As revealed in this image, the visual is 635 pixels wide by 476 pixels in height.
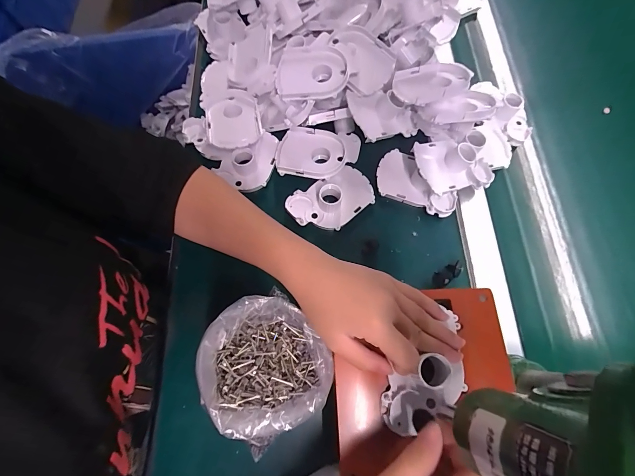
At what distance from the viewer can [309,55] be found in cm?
37.9

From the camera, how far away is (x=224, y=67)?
1.438 ft

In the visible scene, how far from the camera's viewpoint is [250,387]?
10.28 inches

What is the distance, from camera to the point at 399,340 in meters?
0.235

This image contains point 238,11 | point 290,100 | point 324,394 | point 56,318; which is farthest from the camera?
point 238,11

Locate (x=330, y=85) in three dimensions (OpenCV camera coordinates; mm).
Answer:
(16, -180, 372)

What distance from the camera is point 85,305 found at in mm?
221

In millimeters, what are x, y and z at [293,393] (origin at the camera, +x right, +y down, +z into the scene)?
(-20, 129, 263)

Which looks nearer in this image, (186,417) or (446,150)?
(186,417)

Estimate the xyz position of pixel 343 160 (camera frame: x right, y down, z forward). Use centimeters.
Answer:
(3.1, -9.5, 38.7)

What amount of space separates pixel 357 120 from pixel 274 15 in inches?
8.66

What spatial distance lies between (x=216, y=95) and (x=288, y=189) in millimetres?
158

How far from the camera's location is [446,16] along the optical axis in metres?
0.438

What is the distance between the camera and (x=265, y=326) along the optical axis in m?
0.276

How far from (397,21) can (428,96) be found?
146mm

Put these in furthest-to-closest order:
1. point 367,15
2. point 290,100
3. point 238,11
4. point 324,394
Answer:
point 238,11
point 367,15
point 290,100
point 324,394

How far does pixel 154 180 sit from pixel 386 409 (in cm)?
28.9

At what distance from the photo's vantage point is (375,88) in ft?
1.270

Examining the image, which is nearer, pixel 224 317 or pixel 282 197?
pixel 224 317

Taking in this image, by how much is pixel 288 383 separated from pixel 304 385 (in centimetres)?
1.4

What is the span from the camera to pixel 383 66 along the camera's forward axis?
0.377 metres

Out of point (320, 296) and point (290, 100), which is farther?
point (290, 100)

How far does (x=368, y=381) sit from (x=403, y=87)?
1.094 ft
